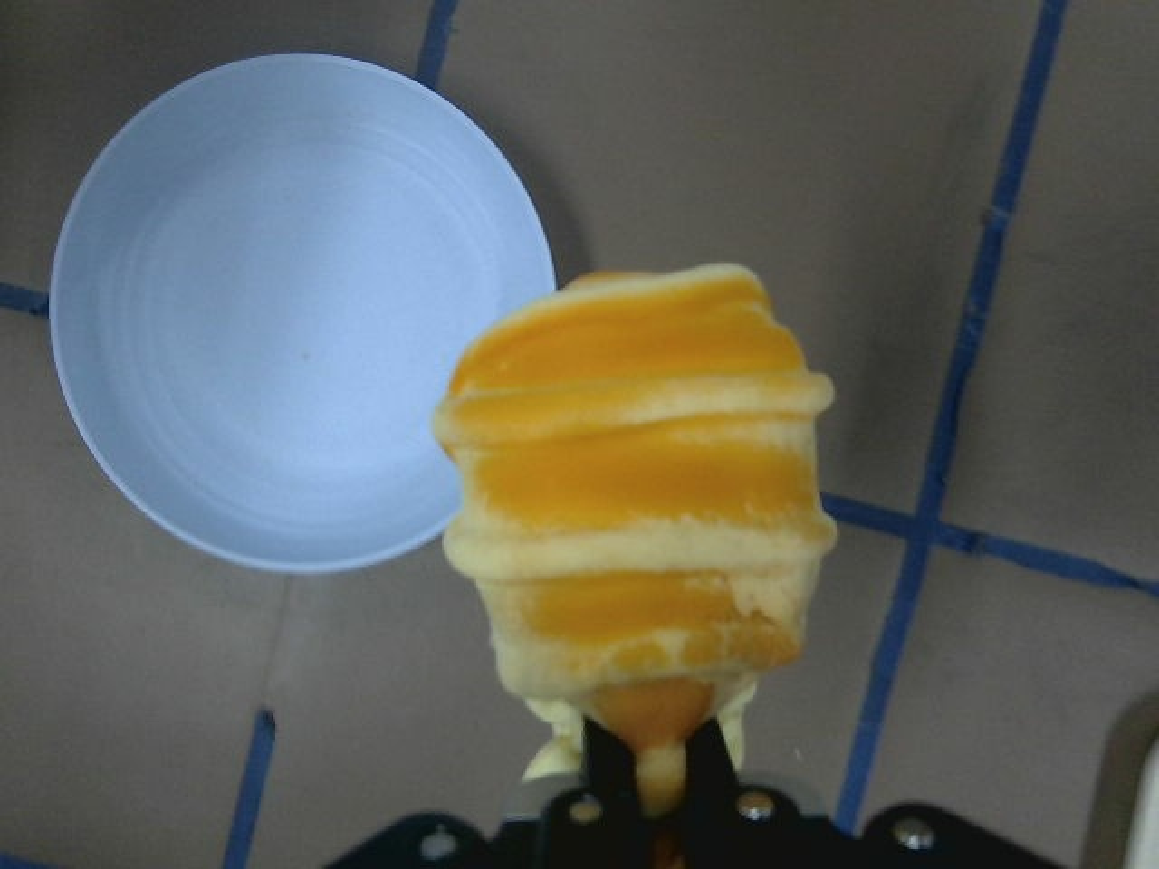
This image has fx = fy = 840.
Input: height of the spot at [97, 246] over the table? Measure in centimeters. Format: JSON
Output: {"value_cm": 2.0}
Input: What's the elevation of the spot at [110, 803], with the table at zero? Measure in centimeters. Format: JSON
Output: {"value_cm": 0.0}
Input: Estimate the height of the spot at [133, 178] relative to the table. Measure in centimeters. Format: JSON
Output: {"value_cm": 1.9}
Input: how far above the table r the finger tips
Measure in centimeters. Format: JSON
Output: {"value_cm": 19.6}
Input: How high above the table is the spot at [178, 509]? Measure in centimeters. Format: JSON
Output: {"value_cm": 2.0}
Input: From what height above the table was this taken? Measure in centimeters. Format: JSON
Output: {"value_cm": 35.5}
